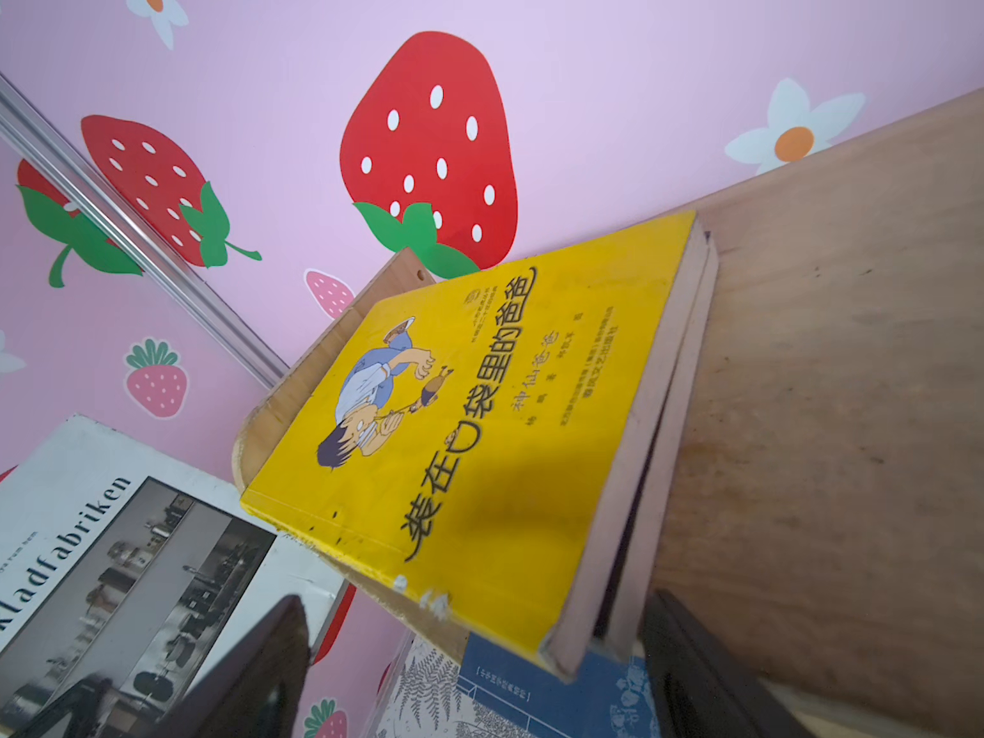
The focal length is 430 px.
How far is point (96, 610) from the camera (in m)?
0.28
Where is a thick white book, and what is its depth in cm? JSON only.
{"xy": [110, 568], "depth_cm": 29.5}
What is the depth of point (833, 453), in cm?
10.1
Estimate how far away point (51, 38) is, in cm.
41.9
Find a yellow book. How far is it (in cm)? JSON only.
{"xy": [455, 465], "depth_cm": 13.9}
